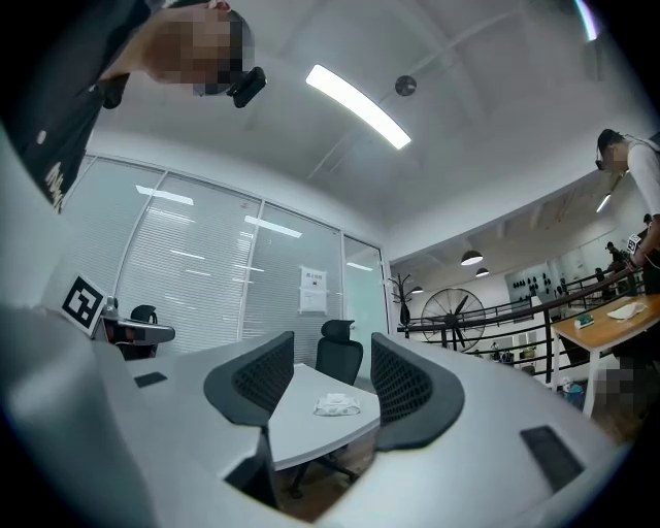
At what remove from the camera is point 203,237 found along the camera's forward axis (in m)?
1.11

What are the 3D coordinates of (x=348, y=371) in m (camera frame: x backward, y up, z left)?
(-0.876, -0.717, -0.108)

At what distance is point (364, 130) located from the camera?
178.0 cm

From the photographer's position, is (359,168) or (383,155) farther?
(359,168)

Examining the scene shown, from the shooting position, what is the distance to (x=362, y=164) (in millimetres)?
2370

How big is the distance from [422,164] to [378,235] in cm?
150.6

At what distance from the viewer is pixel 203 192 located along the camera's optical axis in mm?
1191

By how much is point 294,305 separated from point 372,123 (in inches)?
75.10

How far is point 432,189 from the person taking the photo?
7.131ft

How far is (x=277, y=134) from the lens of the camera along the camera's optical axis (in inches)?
72.29

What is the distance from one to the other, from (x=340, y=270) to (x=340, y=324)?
876mm

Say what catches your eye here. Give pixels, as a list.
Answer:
- wet wipes pack (336, 406)

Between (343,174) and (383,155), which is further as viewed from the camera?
(343,174)

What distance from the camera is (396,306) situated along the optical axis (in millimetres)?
2400

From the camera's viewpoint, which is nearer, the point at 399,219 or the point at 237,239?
the point at 237,239

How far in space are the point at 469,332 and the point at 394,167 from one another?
271.4 centimetres

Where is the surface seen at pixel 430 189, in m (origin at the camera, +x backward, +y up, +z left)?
(-2.206, 1.173, -1.643)

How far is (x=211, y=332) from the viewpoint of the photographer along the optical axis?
95.4 cm
